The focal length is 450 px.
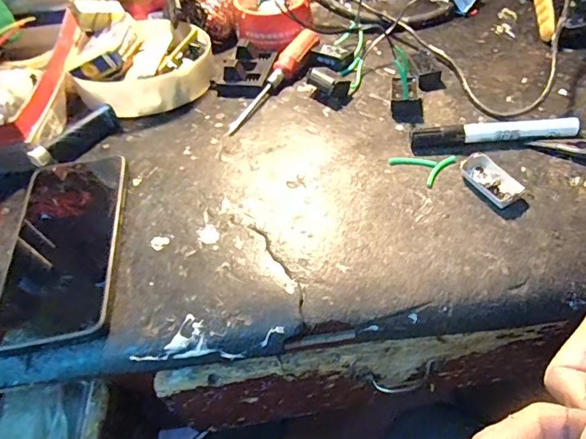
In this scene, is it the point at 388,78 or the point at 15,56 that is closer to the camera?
the point at 388,78

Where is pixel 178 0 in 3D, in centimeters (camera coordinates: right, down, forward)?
(-11.6, -22.5, 48.0)

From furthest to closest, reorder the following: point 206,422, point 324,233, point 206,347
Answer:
point 206,422, point 324,233, point 206,347

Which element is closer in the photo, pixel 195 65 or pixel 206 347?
pixel 206 347

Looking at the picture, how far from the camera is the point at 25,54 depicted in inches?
20.69

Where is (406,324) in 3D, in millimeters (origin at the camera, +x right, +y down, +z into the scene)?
(76, 70, 296)

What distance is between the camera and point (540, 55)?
0.448 meters

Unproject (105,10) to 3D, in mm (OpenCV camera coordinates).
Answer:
(-188, -211, 479)

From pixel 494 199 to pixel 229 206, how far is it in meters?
0.204

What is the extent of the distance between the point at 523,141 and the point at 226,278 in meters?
0.268

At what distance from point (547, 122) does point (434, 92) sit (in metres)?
0.109

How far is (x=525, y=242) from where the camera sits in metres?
0.311

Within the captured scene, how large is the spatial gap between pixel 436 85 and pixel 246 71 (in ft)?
0.625

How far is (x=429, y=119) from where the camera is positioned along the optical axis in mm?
405

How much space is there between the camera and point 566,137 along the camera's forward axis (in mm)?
361

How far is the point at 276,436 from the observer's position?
2.537 ft

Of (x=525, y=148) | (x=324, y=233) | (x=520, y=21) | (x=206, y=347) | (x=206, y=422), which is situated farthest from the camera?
(x=520, y=21)

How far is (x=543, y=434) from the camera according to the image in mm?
171

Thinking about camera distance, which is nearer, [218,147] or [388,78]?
[218,147]

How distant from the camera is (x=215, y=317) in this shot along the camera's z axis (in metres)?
0.304

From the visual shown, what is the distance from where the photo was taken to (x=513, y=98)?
410mm

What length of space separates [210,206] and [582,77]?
0.375m

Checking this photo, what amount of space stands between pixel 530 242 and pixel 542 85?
19.6 cm
